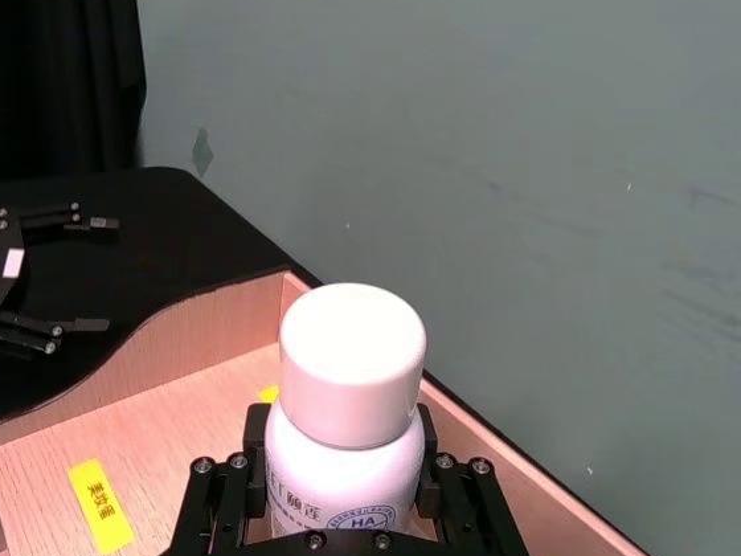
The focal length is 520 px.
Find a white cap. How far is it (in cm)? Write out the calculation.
Location: (351, 336)
Endpoints: (352, 283), (352, 448)
Size in the image = 448 - 283 = 165 px
Actual size ≈ 4.0 cm
Depth = focal length * actual size / size in the image = 520 * 4.0 / 165 = 12.6 cm
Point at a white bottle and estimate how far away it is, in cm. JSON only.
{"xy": [346, 429], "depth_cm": 11.6}
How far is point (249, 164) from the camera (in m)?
0.673
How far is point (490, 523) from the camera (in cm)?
11.9
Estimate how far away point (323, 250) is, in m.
0.579
